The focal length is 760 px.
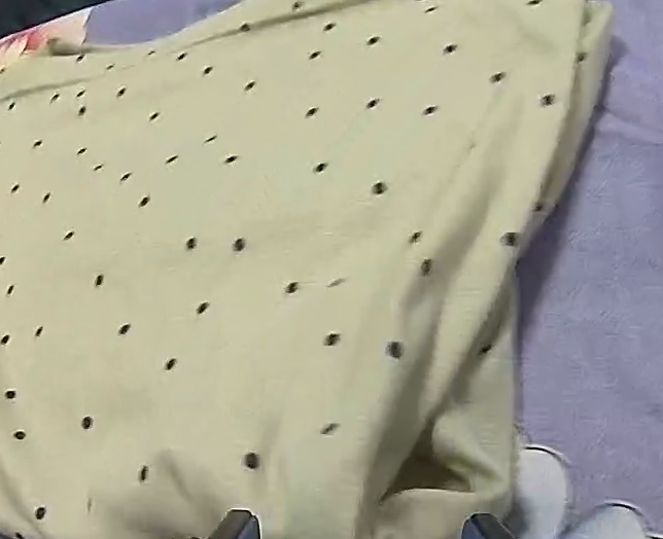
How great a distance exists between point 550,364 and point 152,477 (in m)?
0.118

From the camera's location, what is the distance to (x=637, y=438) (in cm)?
18.7

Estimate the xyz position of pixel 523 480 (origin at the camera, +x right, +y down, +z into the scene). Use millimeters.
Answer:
(51, 56, 195)

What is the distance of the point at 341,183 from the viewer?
0.824 ft

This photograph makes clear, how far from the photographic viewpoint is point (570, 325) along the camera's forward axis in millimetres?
213

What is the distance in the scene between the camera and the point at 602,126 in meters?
0.244

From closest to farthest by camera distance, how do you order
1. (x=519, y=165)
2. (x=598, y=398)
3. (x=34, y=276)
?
(x=598, y=398)
(x=519, y=165)
(x=34, y=276)

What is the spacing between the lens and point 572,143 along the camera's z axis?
23.6 centimetres

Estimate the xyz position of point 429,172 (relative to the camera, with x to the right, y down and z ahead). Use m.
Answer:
(0.030, -0.030, 0.234)

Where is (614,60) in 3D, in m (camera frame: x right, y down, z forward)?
(0.100, -0.077, 0.256)

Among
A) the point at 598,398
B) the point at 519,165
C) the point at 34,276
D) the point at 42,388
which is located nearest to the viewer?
the point at 598,398

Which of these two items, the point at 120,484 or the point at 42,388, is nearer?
the point at 120,484

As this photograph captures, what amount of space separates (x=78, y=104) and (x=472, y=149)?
23.4 cm

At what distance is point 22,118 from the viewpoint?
401mm

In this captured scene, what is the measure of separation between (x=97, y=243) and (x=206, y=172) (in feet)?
0.179

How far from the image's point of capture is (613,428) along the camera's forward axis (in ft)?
0.629

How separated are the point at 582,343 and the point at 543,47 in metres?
0.107

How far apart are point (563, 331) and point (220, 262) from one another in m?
0.113

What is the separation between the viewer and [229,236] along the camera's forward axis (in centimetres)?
26.4

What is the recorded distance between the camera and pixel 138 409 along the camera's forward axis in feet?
0.775

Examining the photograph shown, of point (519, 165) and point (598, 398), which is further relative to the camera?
point (519, 165)

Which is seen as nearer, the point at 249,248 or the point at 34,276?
the point at 249,248

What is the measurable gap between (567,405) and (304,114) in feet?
0.492
